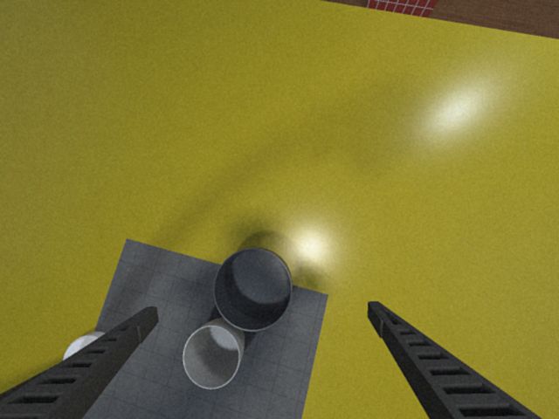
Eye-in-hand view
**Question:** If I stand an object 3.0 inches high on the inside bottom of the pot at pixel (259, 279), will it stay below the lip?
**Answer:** No

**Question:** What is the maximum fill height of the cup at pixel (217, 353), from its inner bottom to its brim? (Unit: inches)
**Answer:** ~2.3 inches

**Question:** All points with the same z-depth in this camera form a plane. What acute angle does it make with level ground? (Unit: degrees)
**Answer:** ~10 degrees

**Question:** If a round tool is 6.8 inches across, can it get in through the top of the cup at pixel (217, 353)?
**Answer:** No

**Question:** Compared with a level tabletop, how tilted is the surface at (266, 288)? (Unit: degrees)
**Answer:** ~0 degrees

